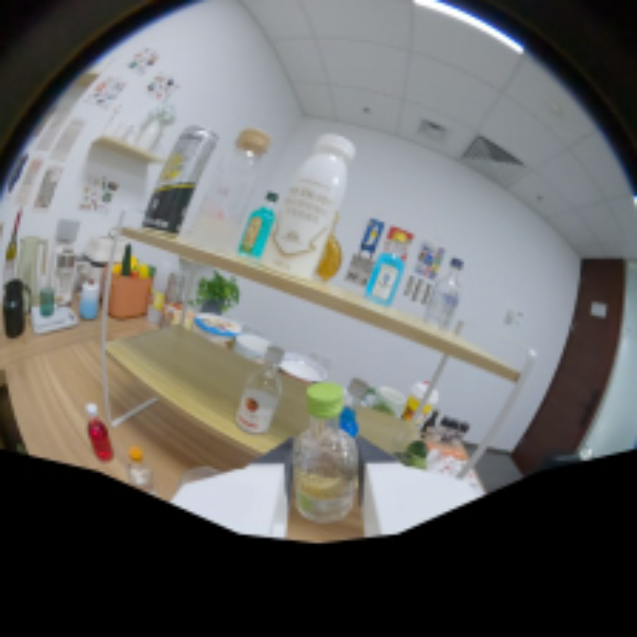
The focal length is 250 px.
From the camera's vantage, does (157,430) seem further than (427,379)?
No

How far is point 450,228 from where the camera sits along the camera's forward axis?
178.4cm

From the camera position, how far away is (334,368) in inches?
82.50

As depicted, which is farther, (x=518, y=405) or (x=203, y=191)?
(x=518, y=405)

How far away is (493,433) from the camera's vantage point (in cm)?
17.5

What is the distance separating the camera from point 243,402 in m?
0.238

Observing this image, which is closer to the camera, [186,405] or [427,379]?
[186,405]

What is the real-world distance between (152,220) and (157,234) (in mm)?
22

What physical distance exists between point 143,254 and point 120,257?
38.0 cm

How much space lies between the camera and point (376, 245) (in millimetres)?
1898

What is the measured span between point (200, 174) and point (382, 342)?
1.919m

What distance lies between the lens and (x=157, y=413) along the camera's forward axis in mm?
380

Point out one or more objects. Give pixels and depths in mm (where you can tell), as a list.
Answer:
- small teal bottle (257,226): 317 mm
- two-level wooden shelf (427,339): 181 mm
- small green plant (217,294): 1412 mm
- clear cork-topped bottle (234,186)
- orange pot (129,294): 626 mm
- big white bottle (311,200): 194 mm

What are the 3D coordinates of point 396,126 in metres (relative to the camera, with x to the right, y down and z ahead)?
(0.677, -1.683, 1.570)

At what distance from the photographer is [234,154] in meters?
0.208

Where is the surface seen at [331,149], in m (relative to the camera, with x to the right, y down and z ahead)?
(0.012, -0.159, 0.190)

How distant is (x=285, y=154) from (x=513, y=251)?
228.9 centimetres

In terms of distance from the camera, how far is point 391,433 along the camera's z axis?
1.106 ft
